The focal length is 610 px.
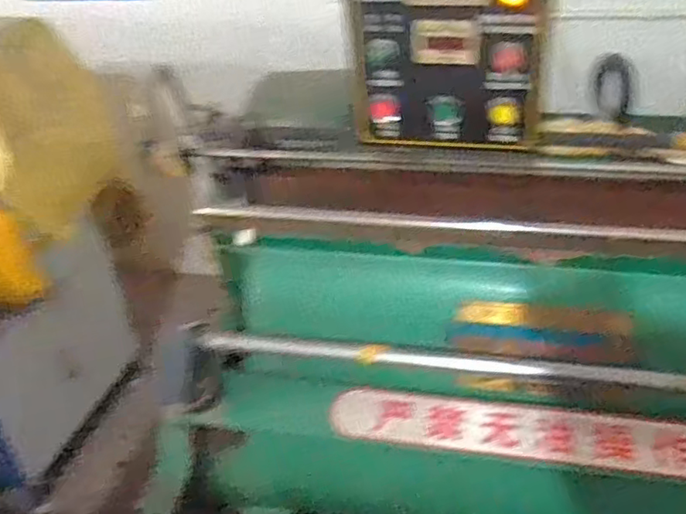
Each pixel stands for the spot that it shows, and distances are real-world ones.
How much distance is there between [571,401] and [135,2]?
2255 mm

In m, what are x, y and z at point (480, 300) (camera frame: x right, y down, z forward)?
(0.186, 0.059, 0.813)

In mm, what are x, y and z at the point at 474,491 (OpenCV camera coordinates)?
(213, 380, 980)

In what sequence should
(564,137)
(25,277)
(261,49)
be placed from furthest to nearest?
(261,49)
(25,277)
(564,137)

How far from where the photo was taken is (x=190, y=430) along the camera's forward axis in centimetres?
92.5

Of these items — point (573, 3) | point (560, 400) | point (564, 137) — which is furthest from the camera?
point (573, 3)

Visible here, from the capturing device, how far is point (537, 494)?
0.949m

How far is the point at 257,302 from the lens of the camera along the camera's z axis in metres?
0.853

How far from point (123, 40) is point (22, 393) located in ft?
4.725

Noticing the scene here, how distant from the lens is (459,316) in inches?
31.56

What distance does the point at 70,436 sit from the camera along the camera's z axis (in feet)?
6.162

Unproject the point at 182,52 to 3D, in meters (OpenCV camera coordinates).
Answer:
(-0.629, -0.809, 2.426)

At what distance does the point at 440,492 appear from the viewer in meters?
0.995

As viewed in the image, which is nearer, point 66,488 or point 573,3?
point 66,488

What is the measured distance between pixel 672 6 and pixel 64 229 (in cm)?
202.7

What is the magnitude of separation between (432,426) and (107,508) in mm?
1575

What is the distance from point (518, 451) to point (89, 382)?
4.959 ft

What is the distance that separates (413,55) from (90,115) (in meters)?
1.527

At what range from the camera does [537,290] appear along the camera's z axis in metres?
0.824

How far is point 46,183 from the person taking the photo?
180.0cm

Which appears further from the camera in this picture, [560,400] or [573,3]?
[573,3]

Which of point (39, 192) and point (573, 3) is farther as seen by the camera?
point (573, 3)

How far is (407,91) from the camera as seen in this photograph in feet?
2.007
